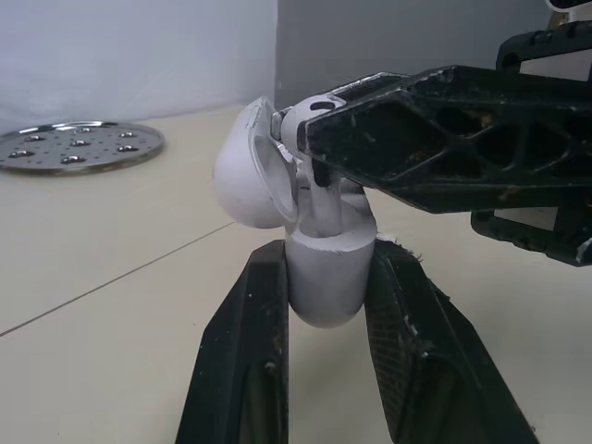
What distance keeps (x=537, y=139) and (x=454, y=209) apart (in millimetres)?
19

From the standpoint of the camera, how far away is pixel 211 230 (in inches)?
10.85

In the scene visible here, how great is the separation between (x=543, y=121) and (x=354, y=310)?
2.09 inches

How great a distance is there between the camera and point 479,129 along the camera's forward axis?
0.204 ft

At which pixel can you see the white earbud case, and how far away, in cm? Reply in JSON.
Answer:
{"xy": [324, 278], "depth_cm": 7.7}

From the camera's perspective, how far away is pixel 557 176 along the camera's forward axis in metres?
0.068

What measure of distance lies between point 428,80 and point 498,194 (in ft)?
0.082

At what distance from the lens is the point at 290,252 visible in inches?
3.12

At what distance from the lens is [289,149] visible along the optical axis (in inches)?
2.79

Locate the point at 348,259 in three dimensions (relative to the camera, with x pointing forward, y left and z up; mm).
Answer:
(74, -10, -7)

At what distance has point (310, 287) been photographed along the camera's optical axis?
79 millimetres

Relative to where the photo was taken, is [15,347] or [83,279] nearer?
[15,347]

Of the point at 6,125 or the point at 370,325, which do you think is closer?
the point at 370,325

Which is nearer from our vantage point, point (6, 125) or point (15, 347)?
point (15, 347)

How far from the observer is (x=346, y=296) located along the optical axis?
0.080 metres

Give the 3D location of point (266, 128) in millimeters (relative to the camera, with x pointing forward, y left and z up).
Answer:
(75, 6, 20)

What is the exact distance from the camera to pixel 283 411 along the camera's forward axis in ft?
0.198

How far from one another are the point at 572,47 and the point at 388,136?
6.2cm
